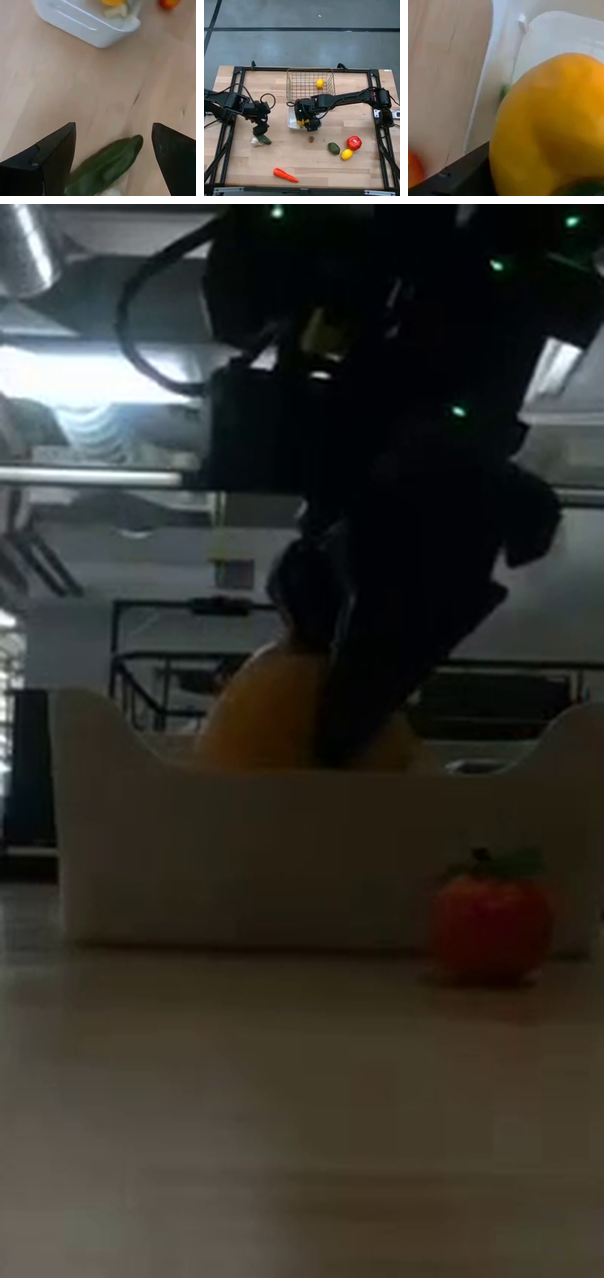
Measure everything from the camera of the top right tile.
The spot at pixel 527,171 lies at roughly 8 centimeters from the camera.
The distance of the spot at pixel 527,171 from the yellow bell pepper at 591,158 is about 2 centimeters.
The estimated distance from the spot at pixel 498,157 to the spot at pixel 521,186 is 1 centimeter.
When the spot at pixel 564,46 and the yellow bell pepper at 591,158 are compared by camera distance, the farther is the spot at pixel 564,46.
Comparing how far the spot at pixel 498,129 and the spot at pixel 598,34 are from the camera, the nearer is the spot at pixel 498,129.
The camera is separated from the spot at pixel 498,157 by 8 centimeters.
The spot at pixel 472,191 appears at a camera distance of 7 centimeters.
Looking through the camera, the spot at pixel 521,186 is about 8 centimeters away.
